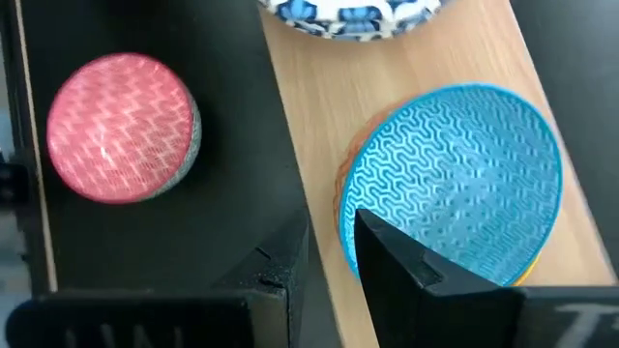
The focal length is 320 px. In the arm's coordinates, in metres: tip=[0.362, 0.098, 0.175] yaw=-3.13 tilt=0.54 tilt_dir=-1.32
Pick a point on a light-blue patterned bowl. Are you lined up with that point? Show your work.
Light-blue patterned bowl: pixel (464, 184)
Spot straight below the gripper: (344, 226)
Offset right in the image ≈ 0.076 m
Offset up in the image ≈ 0.026 m
Image right, in the arm's axes = (cos(yaw), sin(yaw)) = (cos(-3.13), sin(-3.13)) = (-1.000, -0.012)
Image up, in the arm's axes = (-sin(yaw), cos(yaw)) = (0.012, -1.000)
Move = offset right × image right + offset up × image up = 0.076 × (-1.000, -0.012) + 0.026 × (0.012, -1.000) = (-0.076, -0.027) m
New position = tip + move = (0.362, 0.098) + (-0.076, -0.027) = (0.286, 0.071) m
Length of the move = √((-0.076)² + (-0.027)²) = 0.081 m
Lined up (within 0.02 m)? 0.081 ≥ 0.02, so no
